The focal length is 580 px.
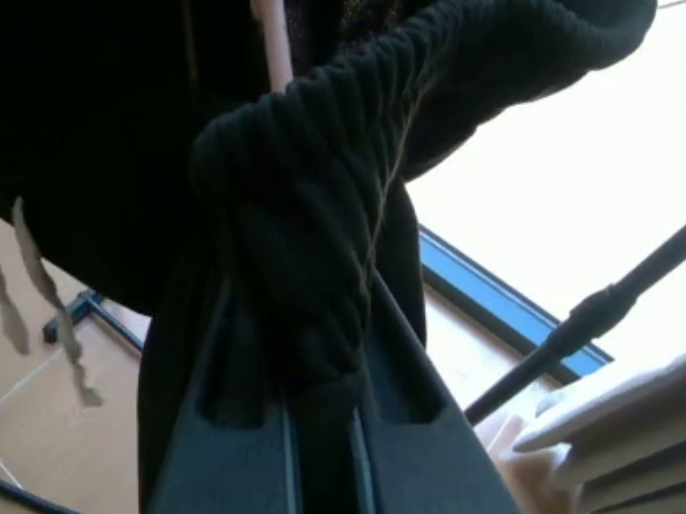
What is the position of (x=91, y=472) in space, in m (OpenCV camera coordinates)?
(-0.503, 0.433, 1.068)

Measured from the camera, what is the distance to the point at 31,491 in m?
1.041

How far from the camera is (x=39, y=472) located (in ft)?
3.460

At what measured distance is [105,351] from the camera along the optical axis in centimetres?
120.4

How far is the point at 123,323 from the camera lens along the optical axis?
1.242m

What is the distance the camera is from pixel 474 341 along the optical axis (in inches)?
54.40

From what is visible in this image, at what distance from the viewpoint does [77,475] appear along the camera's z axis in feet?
3.484

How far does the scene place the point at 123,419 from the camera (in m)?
1.146

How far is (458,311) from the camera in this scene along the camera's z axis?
4.671ft

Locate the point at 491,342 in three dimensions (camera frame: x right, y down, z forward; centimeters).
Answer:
(33.9, 20.1, 139.2)

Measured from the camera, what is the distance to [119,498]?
1.068 metres
